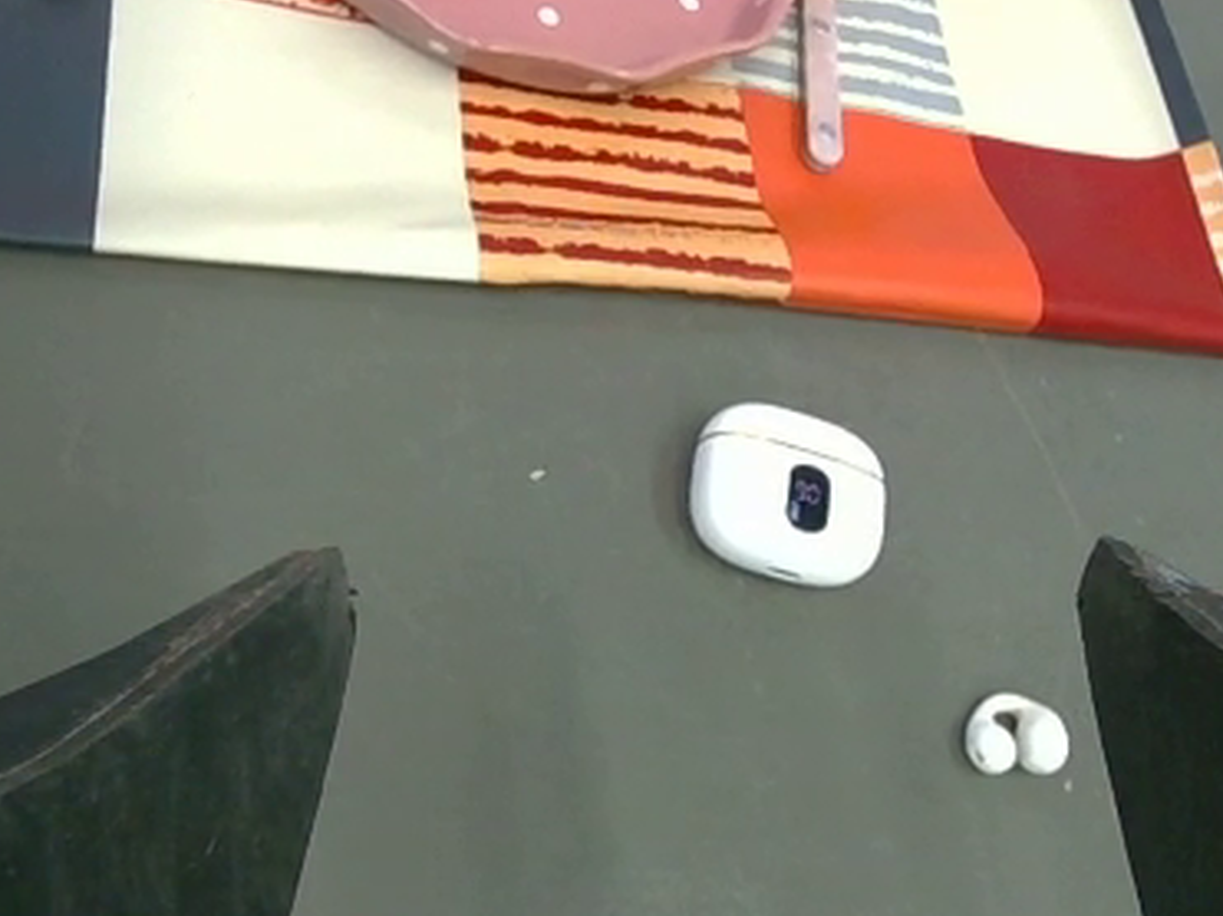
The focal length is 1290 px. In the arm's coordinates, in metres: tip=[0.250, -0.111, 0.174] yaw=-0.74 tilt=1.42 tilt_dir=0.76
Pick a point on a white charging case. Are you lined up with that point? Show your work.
White charging case: pixel (786, 486)
Where the gripper would land if lowered vertically: (402, 850)
Error right in the picture ≈ 0.081 m
Error up in the picture ≈ 0.093 m
Picture right, in the arm's axes = (cos(yaw), sin(yaw)) = (cos(-0.74), sin(-0.74)) = (0.738, -0.674)
Picture up, in the arm's axes = (-sin(yaw), cos(yaw)) = (0.674, 0.738)
Move = error right × picture right + error up × picture up = 0.081 × (0.738, -0.674) + 0.093 × (0.674, 0.738) = (0.122, 0.014) m
Target = tip + move = (0.250, -0.111) + (0.122, 0.014) = (0.372, -0.097) m
Length of the move = √(0.122² + 0.014²) = 0.123 m
Lined up (within 0.02 m)? 0.123 ≥ 0.02, so no
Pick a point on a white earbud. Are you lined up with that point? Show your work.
White earbud: pixel (1010, 733)
Where the gripper would land if lowered vertically: (402, 850)
Error right in the picture ≈ 0.160 m
Error up in the picture ≈ 0.044 m
Picture right, in the arm's axes = (cos(yaw), sin(yaw)) = (cos(-0.74), sin(-0.74)) = (0.738, -0.674)
Picture up, in the arm's axes = (-sin(yaw), cos(yaw)) = (0.674, 0.738)
Move = error right × picture right + error up × picture up = 0.160 × (0.738, -0.674) + 0.044 × (0.674, 0.738) = (0.148, -0.075) m
Target = tip + move = (0.250, -0.111) + (0.148, -0.075) = (0.398, -0.186) m
Length of the move = √(0.148² + (-0.075)²) = 0.166 m
Lined up (within 0.02 m)? 0.166 ≥ 0.02, so no
